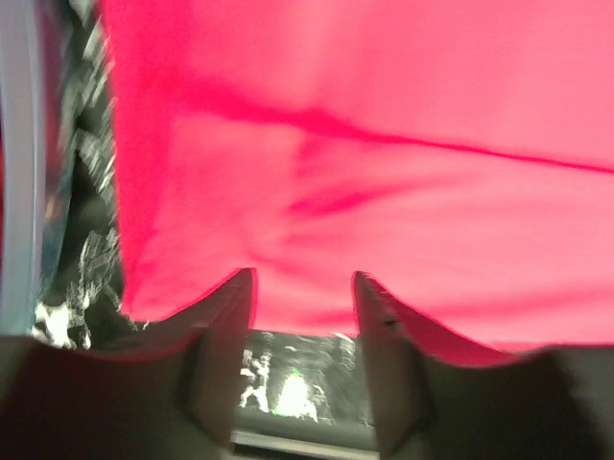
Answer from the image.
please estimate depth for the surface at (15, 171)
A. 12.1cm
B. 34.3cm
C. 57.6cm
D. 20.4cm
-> A. 12.1cm
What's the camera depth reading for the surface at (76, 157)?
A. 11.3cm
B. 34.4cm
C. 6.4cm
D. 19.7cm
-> D. 19.7cm
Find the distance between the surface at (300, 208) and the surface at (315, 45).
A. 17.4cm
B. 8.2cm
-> B. 8.2cm
